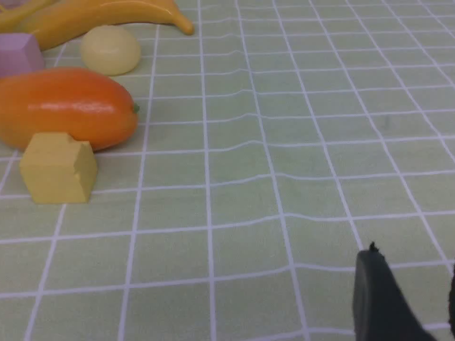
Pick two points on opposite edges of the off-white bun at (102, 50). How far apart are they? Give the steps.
True span: about 5.5 cm
Edges: (80, 50), (140, 50)
Span in the image = 140 - 80 = 60 px
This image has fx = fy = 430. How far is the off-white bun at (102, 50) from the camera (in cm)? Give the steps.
Distance = focal length * true span / span in the image = 430 * 5.5 / 60 = 39.4 cm
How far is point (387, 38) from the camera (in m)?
0.48
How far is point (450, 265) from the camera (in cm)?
26.3
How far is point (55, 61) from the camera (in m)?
0.44
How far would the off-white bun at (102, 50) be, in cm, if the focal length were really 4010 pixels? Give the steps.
Distance = focal length * true span / span in the image = 4010 * 5.5 / 60 = 367.6 cm
